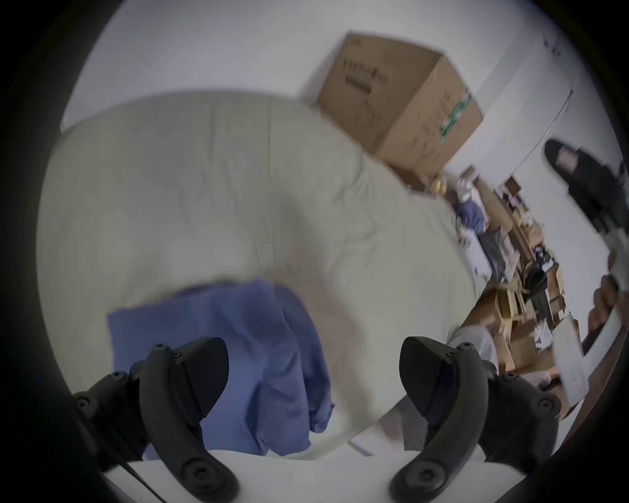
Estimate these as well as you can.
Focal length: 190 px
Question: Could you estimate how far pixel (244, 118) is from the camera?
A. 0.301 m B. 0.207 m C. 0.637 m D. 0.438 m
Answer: D. 0.438 m

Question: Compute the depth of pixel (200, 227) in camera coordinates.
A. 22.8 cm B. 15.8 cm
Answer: A. 22.8 cm

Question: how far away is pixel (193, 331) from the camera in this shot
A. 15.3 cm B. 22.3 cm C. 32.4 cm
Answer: A. 15.3 cm

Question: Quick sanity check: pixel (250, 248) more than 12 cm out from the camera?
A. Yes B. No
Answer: A. Yes

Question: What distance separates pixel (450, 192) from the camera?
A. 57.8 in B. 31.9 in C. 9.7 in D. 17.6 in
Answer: B. 31.9 in

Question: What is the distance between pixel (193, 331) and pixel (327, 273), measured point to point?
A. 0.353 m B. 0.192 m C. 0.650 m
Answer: B. 0.192 m

